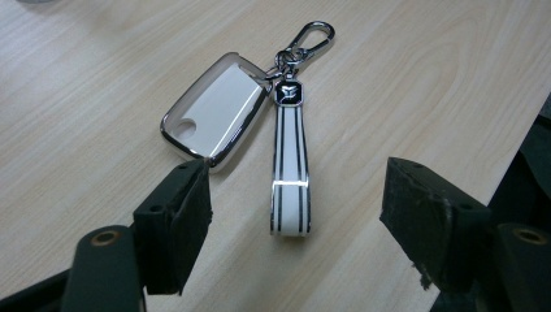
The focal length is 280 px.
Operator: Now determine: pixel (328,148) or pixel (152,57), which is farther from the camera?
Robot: pixel (152,57)
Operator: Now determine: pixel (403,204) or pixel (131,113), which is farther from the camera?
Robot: pixel (131,113)
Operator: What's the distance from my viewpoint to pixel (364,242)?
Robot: 136 mm
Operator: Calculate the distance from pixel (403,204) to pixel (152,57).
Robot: 171 mm
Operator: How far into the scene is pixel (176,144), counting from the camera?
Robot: 145 mm
